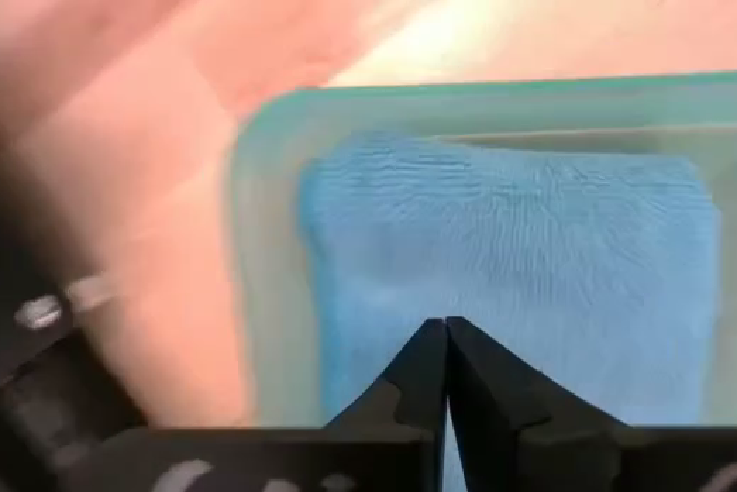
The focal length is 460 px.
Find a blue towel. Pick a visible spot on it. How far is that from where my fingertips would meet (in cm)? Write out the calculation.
Where the fingertips would meet: at (442, 338), depth ≈ 11.0 cm
Blue towel: at (554, 246), depth ≈ 14.2 cm
Ahead = object depth - fingertip depth = 14.2 - 11.0 = 3.2 cm
Right of the fingertips ≈ 3.8 cm
Down from the fingertips ≈ -2.3 cm
Total distance = √(ahead² + right² + down²) = √(3.2² + 3.8² + (-2.3)²) = 5.5 cm
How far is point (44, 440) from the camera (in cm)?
16.6
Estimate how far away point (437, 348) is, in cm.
8.5
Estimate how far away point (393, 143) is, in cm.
14.5
